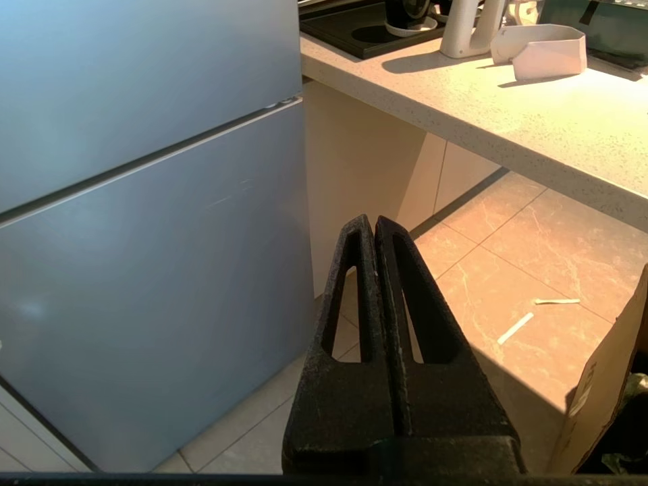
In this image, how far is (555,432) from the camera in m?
1.175

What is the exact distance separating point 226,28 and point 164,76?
11.6 centimetres

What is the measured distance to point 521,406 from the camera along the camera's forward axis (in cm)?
122.9

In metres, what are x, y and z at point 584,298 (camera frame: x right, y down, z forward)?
(0.900, 0.192, 1.494)

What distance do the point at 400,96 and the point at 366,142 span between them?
17.84 inches

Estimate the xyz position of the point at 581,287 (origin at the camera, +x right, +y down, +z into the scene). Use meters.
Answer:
(0.911, 0.158, 1.529)

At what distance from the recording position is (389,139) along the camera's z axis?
3.985ft

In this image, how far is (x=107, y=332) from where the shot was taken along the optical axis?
0.775 m

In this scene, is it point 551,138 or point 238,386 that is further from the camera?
point 238,386

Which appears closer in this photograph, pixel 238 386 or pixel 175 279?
pixel 175 279

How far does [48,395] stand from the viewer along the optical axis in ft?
2.490

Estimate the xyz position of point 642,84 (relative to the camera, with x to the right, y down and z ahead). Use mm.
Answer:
(517, -257, 694)

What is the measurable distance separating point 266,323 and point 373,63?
66.0 centimetres

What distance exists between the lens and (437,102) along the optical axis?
26.20 inches

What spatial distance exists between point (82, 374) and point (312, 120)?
66.8cm

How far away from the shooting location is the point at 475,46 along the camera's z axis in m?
0.781

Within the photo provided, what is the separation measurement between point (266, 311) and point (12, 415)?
533 millimetres

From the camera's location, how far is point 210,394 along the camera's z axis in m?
1.097

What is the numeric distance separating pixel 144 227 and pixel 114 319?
182mm

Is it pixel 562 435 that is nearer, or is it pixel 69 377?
pixel 69 377

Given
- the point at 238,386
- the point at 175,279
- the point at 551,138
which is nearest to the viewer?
the point at 551,138

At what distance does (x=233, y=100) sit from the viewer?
71.0cm

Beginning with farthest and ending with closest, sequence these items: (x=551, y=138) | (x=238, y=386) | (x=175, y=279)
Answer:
(x=238, y=386), (x=175, y=279), (x=551, y=138)
